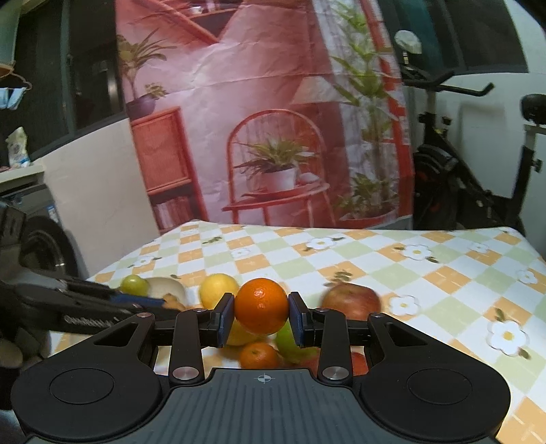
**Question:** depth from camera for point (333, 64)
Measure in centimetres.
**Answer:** The distance from the camera to point (333, 64) is 88.8 centimetres.

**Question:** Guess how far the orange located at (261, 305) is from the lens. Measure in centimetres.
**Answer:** Relative to the camera, the orange located at (261, 305) sits at a depth of 13.2 centimetres.

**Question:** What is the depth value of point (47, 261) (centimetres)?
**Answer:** The distance from the camera to point (47, 261) is 98.6 centimetres.

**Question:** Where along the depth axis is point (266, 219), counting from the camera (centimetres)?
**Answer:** Point (266, 219) appears at a camera distance of 106.7 centimetres.

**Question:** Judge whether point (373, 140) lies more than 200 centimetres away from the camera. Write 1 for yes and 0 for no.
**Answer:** 0

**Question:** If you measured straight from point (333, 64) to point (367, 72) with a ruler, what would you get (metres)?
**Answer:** The distance separating point (333, 64) and point (367, 72) is roughly 0.177 metres.

